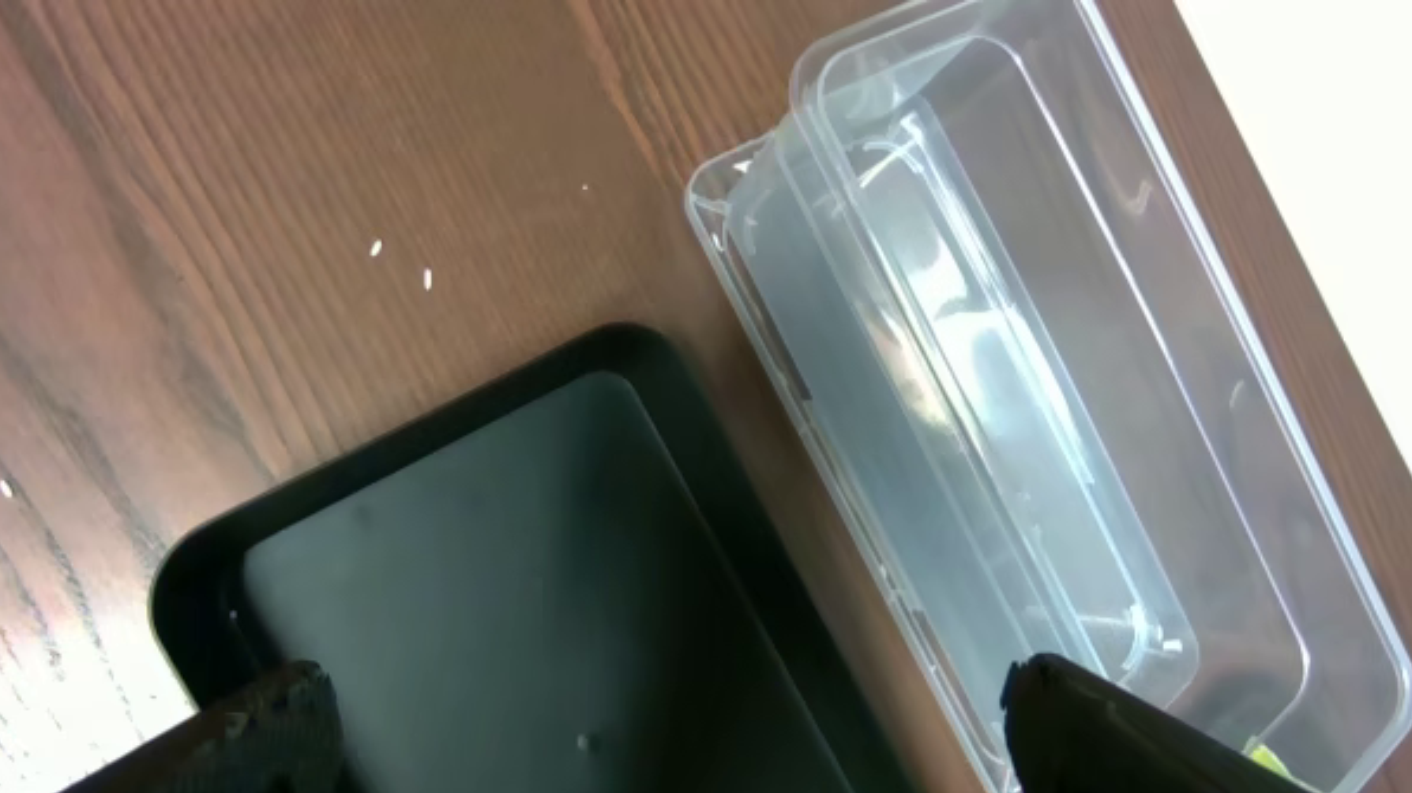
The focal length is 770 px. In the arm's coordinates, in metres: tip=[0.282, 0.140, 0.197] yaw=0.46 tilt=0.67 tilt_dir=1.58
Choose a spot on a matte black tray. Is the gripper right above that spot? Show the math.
Matte black tray: at (522, 569)
Where the gripper would land: (482, 586)
Error right in the picture ≈ 0.014 m
Error up in the picture ≈ 0.006 m
Picture right, in the arm's axes = (cos(yaw), sin(yaw)) = (cos(0.46), sin(0.46)) = (0.896, 0.444)
Picture up, in the arm's axes = (-sin(yaw), cos(yaw)) = (-0.444, 0.896)
Move = error right × picture right + error up × picture up = 0.014 × (0.896, 0.444) + 0.006 × (-0.444, 0.896) = (0.010, 0.012) m
Target = tip + move = (0.282, 0.140) + (0.010, 0.012) = (0.292, 0.152) m
Length of the move = √(0.010² + 0.012²) = 0.016 m
Lined up (within 0.02 m)? 0.016 < 0.02, so yes
